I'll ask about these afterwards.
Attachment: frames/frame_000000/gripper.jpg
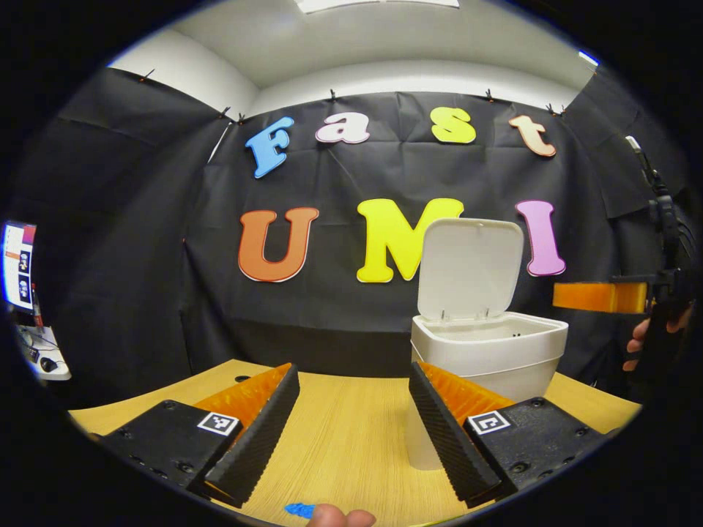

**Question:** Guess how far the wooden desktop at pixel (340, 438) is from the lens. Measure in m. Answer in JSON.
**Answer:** {"estimate_m": 0.304}

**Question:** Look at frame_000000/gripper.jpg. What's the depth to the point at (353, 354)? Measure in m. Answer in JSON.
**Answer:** {"estimate_m": 0.623}

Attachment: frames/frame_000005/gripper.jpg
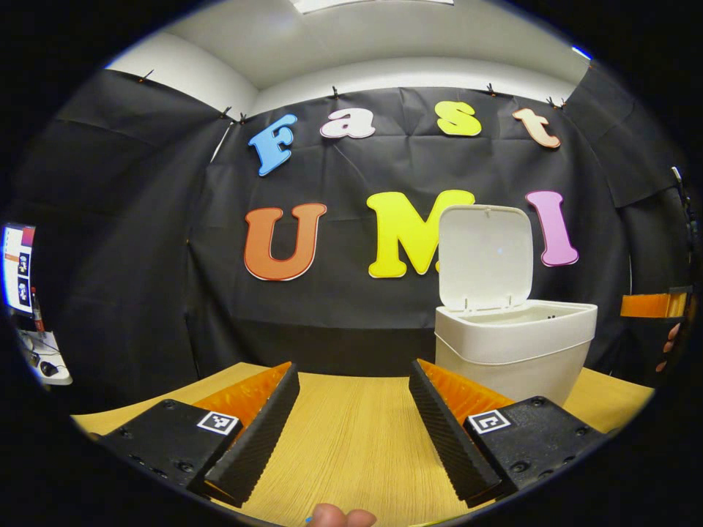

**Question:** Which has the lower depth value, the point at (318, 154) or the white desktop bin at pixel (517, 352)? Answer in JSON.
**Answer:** {"estimate": "white desktop bin at pixel (517, 352)"}

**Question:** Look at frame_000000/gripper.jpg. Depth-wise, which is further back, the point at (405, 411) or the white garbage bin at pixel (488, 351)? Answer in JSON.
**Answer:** {"estimate": "point at (405, 411)"}

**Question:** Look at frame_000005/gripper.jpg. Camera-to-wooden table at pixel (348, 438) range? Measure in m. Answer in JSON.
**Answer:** {"estimate_m": 0.291}

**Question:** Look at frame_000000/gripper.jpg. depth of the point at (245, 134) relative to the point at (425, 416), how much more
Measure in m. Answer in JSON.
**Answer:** {"estimate_m": 0.752}

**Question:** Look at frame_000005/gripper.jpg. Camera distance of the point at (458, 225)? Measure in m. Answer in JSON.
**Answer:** {"estimate_m": 0.338}

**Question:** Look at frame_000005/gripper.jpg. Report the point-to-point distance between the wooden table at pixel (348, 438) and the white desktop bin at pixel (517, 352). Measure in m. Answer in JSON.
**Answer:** {"estimate_m": 0.320}

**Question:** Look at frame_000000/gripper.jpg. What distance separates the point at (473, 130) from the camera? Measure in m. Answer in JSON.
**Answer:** {"estimate_m": 0.660}

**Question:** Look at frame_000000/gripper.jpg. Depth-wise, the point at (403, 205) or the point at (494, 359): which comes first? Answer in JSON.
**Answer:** {"estimate": "point at (494, 359)"}

